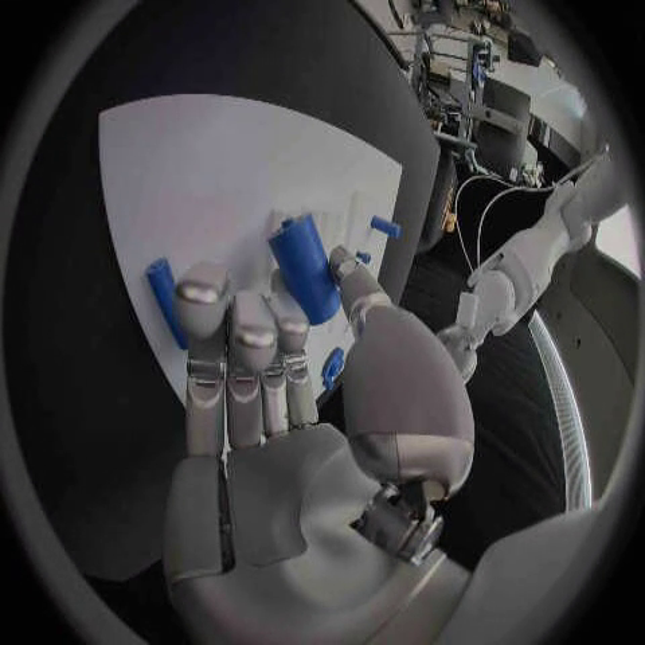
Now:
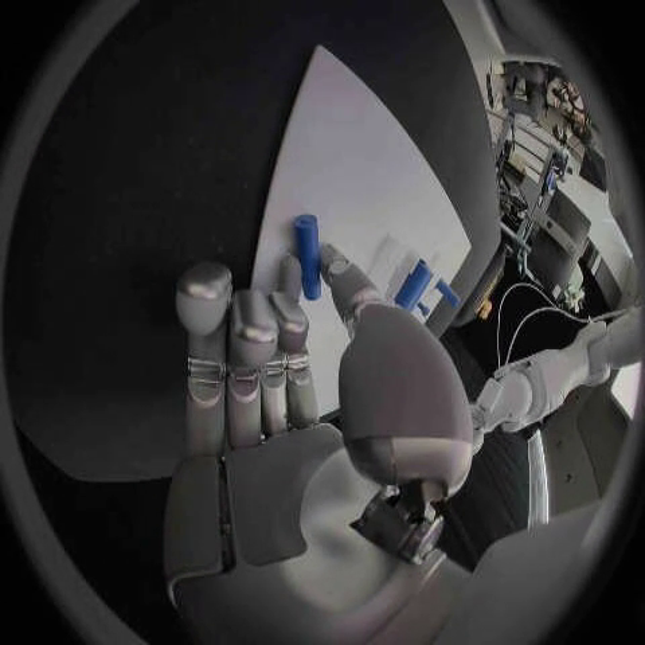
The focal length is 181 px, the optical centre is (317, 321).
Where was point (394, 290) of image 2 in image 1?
hidden
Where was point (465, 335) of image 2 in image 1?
[438, 253]
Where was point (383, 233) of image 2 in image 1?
[264, 214]
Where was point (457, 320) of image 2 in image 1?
[423, 245]
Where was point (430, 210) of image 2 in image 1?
[320, 156]
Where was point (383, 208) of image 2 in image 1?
[250, 191]
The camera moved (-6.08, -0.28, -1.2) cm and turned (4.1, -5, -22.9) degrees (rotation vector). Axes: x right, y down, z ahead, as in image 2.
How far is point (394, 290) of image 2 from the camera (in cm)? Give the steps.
In image 1: hidden, so can't triangulate
Estimated depth ≈ 20.5 cm
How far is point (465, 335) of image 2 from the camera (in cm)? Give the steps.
In image 1: (438, 253)
Lens distortion: too large to triangulate
Estimated depth ≈ 233.5 cm
